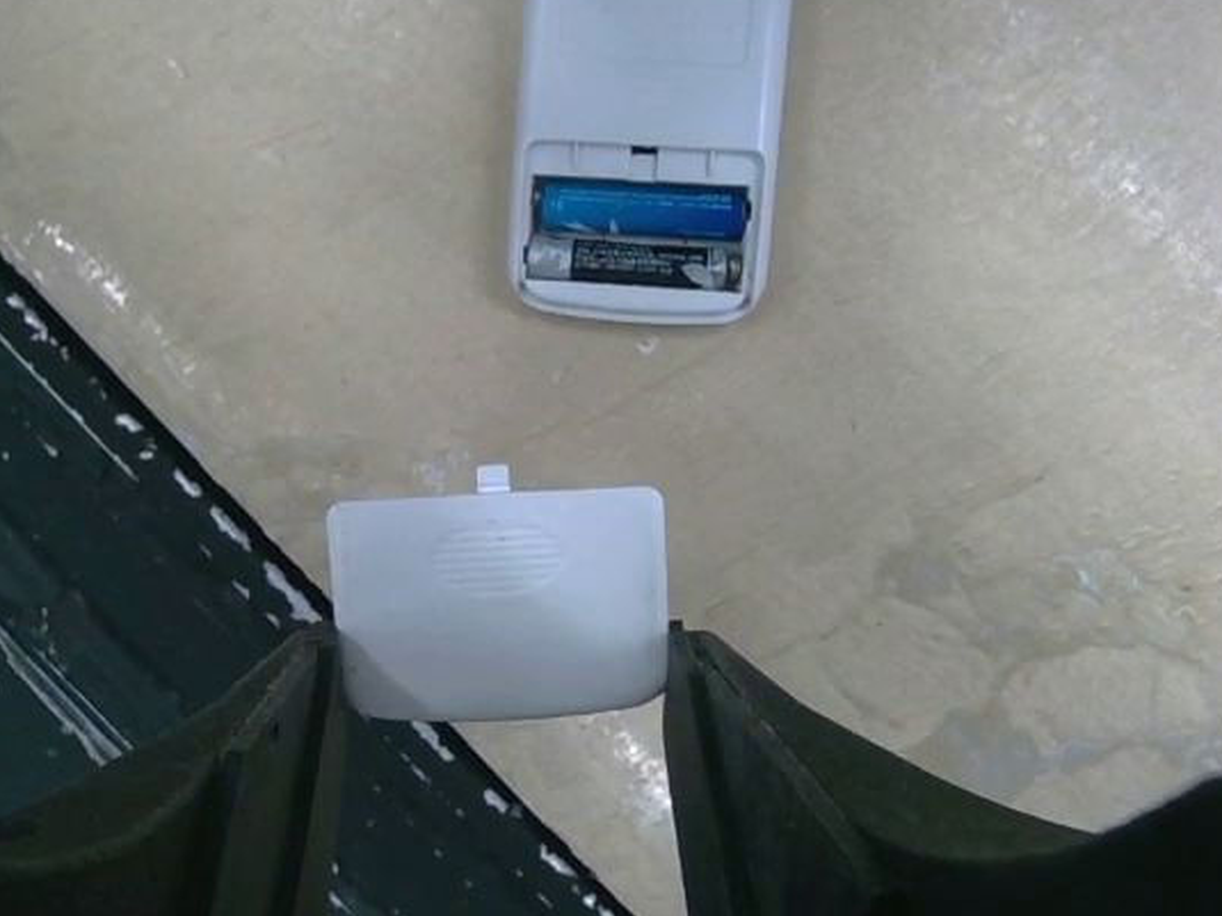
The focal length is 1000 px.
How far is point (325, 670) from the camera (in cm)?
12.5
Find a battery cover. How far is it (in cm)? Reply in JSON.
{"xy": [494, 585], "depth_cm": 14.2}
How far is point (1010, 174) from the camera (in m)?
0.210
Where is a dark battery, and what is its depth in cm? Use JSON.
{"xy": [684, 266], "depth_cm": 20.6}
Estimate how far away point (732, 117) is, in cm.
20.0
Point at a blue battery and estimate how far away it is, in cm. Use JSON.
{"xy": [581, 204], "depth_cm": 20.8}
